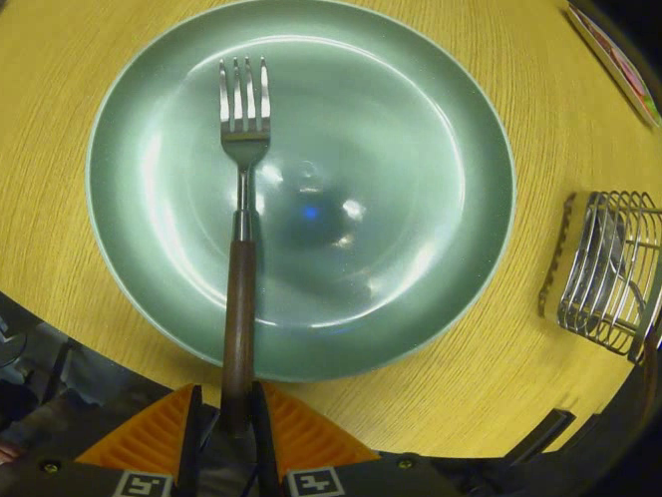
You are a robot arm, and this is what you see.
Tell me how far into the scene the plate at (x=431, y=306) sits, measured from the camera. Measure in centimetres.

approx. 15.9 cm

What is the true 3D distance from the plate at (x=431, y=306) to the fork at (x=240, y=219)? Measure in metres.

approx. 0.105 m

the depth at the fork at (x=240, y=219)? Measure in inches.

approx. 5.5 in

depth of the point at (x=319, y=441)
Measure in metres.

approx. 0.092 m

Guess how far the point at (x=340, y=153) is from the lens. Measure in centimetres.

approx. 15.9 cm

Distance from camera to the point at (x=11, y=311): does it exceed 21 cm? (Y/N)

Y

